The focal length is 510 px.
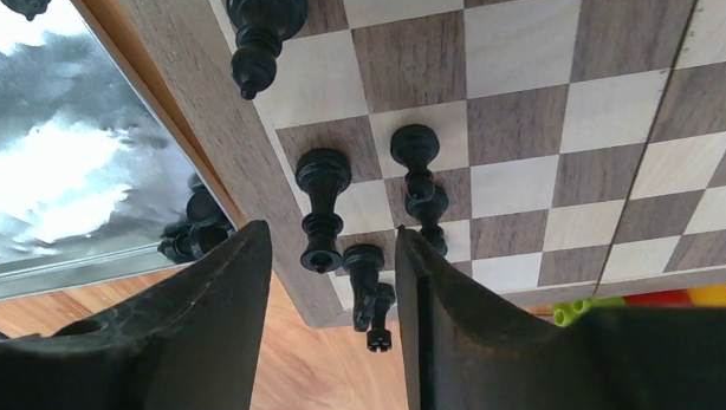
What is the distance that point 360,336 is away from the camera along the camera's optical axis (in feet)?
1.114

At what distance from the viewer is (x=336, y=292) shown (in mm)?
240

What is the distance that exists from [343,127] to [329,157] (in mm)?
12

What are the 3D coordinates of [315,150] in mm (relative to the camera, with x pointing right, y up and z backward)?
(-16, 18, -164)

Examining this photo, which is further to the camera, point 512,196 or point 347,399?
point 347,399

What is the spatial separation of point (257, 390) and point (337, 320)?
0.187 meters

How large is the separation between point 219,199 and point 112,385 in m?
0.154

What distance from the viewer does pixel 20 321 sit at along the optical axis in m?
0.306

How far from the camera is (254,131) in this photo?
0.158m

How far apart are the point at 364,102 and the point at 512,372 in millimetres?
112

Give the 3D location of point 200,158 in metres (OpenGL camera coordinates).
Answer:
(-0.063, 0.018, -0.195)

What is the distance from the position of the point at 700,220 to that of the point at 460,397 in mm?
187

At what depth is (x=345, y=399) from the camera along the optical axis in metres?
0.438

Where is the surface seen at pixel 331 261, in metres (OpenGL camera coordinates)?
(-0.009, -0.016, -0.150)

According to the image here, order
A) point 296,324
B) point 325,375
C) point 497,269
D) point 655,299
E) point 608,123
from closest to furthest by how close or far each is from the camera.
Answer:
point 608,123
point 497,269
point 655,299
point 296,324
point 325,375

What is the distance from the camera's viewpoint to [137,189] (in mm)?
210

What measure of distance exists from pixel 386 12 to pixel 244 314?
0.082m

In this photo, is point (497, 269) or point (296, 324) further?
point (296, 324)

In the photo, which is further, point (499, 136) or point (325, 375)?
point (325, 375)

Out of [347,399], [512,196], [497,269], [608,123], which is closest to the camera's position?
[608,123]

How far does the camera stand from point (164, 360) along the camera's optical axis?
6.9cm

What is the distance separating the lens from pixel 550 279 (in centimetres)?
23.8

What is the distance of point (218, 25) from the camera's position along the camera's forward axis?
128 mm
